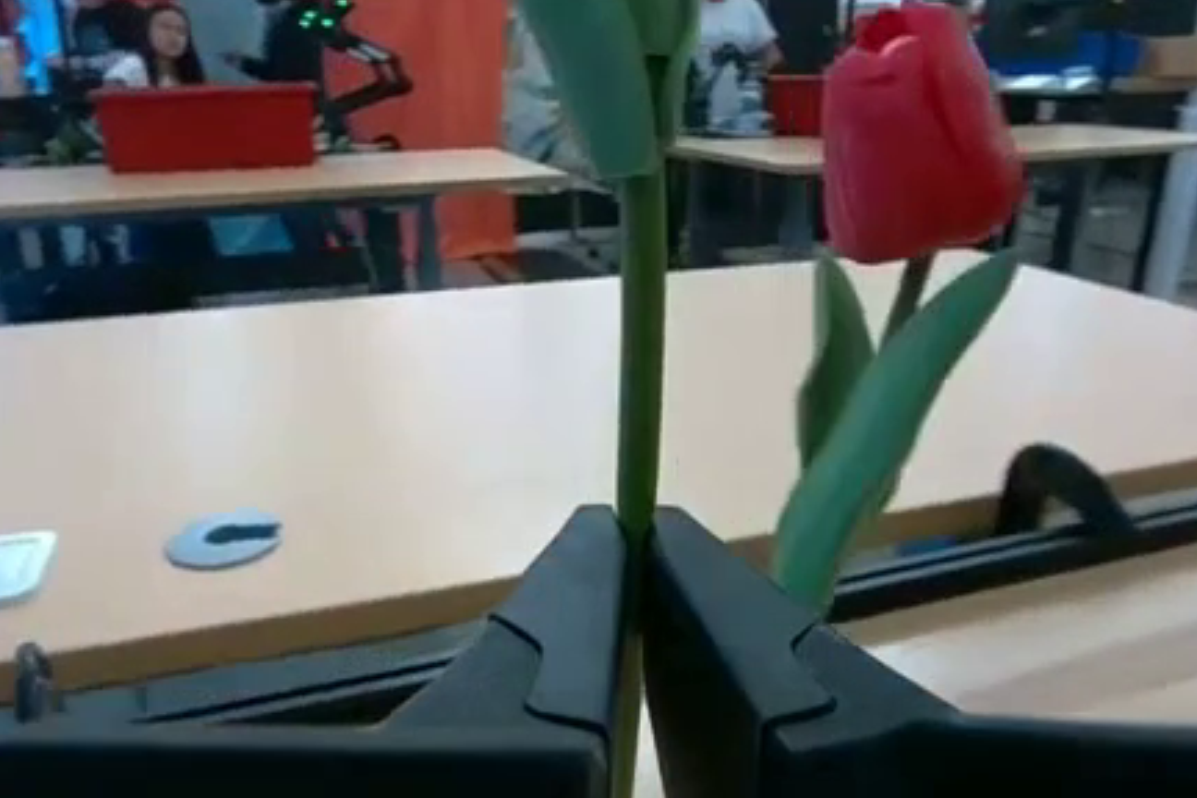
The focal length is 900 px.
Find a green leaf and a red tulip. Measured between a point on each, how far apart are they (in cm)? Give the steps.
Green leaf: at (838, 500), depth ≈ 16.0 cm
Red tulip: at (924, 178), depth ≈ 14.9 cm
Offset in the image plane ≈ 5.6 cm
Depth offset = 16.0 − 14.9 = 1.1 cm
Straight-line distance = √(offset in the image plane² + depth offset²) = √(5.6² + 1.1²) = 5.7 cm
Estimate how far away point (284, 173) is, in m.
2.61
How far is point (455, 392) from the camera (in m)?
0.87
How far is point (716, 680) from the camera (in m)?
0.07
